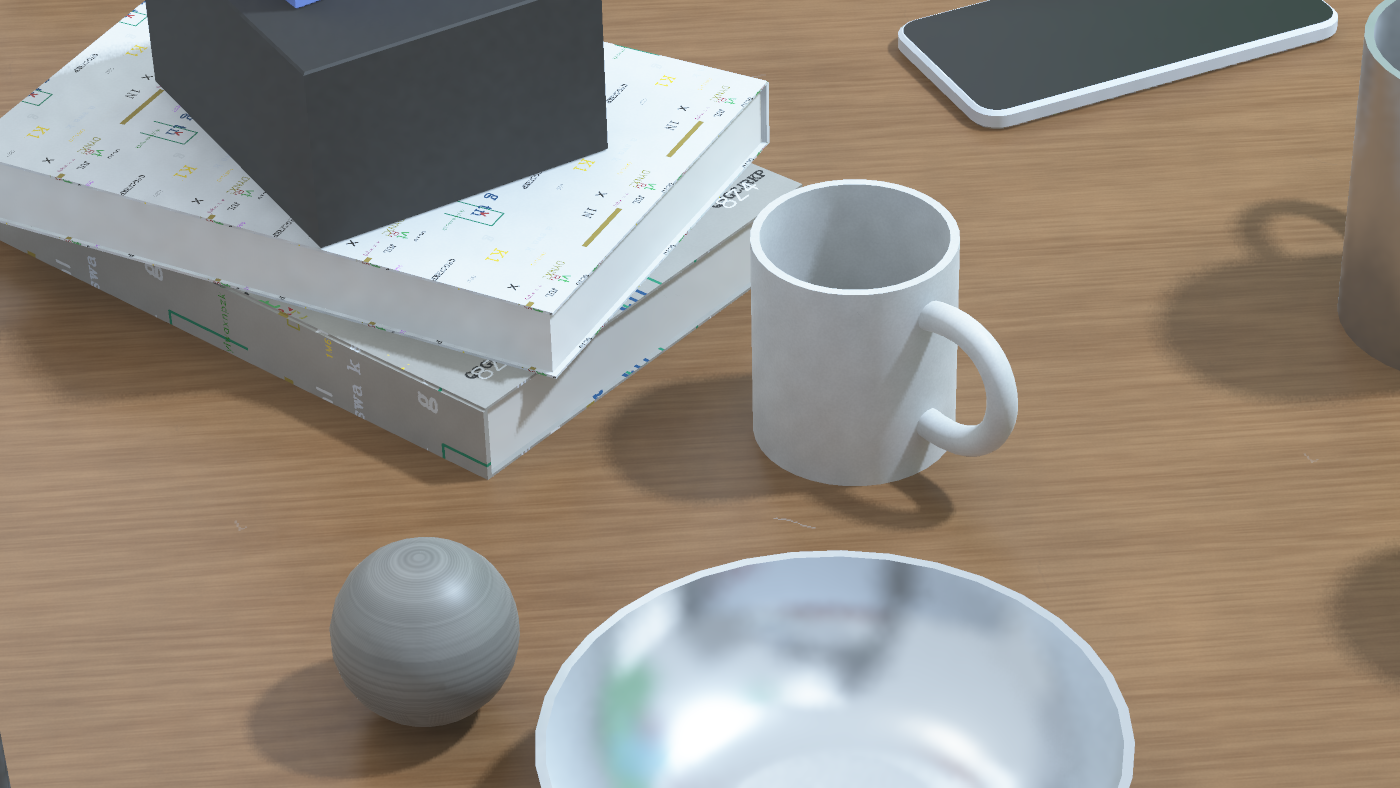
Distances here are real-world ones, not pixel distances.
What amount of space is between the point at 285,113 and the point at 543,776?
0.923ft

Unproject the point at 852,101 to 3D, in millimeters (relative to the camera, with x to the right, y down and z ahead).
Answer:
(58, -110, 1375)

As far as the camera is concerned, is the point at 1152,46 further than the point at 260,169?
Yes

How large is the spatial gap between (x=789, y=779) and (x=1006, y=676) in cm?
7.1

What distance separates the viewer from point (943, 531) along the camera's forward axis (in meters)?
1.161

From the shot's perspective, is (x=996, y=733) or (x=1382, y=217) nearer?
(x=996, y=733)

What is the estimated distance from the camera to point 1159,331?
1248mm

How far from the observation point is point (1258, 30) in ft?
4.576

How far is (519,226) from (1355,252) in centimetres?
28.1

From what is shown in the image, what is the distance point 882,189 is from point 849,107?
0.616 feet

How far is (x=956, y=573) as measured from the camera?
1079 mm

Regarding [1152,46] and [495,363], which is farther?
[1152,46]

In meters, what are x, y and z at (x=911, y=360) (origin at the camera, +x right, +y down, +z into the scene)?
(0.067, -0.011, 1.158)

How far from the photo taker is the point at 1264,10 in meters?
1.407

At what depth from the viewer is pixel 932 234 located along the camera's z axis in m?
1.183

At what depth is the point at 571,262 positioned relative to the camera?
46.94 inches

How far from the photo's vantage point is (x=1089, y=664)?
104.5 centimetres
